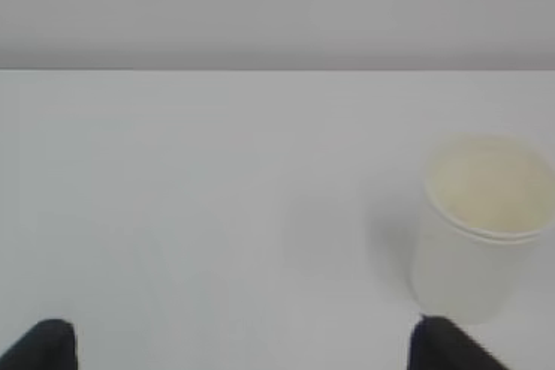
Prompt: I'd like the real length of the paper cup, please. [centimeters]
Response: Roughly 10.1 centimeters.

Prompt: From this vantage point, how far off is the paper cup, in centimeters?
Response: Somewhere near 39.9 centimeters.

